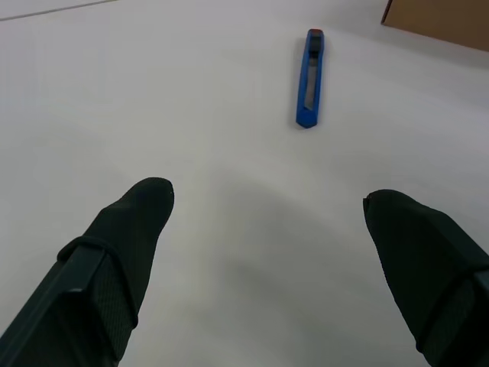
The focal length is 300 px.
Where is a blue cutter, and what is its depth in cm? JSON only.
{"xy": [311, 69], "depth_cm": 22.4}
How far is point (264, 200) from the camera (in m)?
0.148
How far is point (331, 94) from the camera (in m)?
0.204
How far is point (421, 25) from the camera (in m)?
0.272
